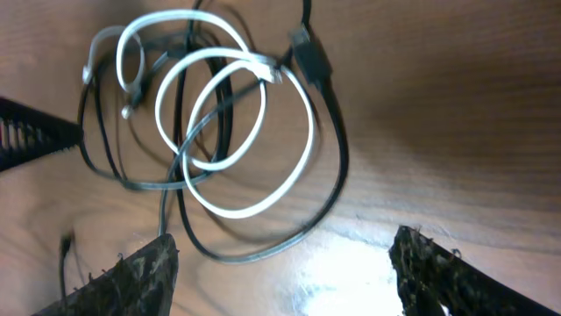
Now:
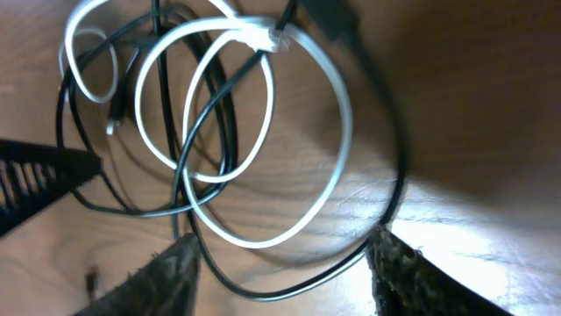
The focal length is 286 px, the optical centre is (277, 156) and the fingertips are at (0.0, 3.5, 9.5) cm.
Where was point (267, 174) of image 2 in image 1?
[246, 169]
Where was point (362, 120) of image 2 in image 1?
[322, 141]
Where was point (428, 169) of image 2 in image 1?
[357, 182]
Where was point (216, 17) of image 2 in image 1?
[235, 49]
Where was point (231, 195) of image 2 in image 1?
[216, 181]
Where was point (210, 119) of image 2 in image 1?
[213, 122]
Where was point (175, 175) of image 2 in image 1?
[174, 158]
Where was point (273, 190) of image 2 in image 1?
[248, 182]
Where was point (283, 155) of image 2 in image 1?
[261, 157]
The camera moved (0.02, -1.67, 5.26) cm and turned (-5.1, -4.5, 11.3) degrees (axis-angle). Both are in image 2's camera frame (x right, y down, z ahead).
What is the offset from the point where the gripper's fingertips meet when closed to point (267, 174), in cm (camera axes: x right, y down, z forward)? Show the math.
Match in image 1: (246, 169)
Lens distortion: small
Without the rotation = (246, 169) rotated by (5.1, 4.5, -11.3) degrees = (269, 147)
Disparity in y = 147 - 174 = -27 px
Pixels from centre = 147 - 156 = -9 px
Depth = (focal length × move down - pixels from centre × move ahead) / disparity = (286 × (-1.67) - (-9) × 5.26) / (-27) = (-477.62 - (-47.34)) / (-27) = -430.28 / (-27) = 15.9 cm
Right of the camera = (x - centre x) × depth / focal length = (267 - 277) × 15.9 / 286 = -0.6 cm
Down from the camera = (y - centre y) × depth / focal length = (174 - 156) × 15.9 / 286 = 1.0 cm
Offset = (right, down, depth) - fingertips = (-0.6, 1.0, 15.9) - (0.0, 3.5, 9.5) = (-0.6, -2.5, 6.4) cm
Between the fingers? no
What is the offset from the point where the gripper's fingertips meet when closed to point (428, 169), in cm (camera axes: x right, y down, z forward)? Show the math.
Match in image 1: (357, 182)
Lens distortion: small
Without the rotation = (357, 182) rotated by (5.1, 4.5, -11.3) degrees = (383, 138)
Disparity in x = 383 - 428 = -45 px
Pixels from centre = 383 - 277 = 106 px
Depth = (focal length × move right - pixels from centre × move ahead) / disparity = (286 × 0.02 - 106 × 5.26) / (-45) = (5.72 - 557.56) / (-45) = -551.84 / (-45) = 12.3 cm
Right of the camera = (x - centre x) × depth / focal length = (428 - 277) × 12.3 / 286 = 6.5 cm
Down from the camera = (y - centre y) × depth / focal length = (169 - 156) × 12.3 / 286 = 0.6 cm
Offset = (right, down, depth) - fingertips = (6.5, 0.6, 12.3) - (0.0, 3.5, 9.5) = (6.5, -2.9, 2.8) cm
Between the fingers? no
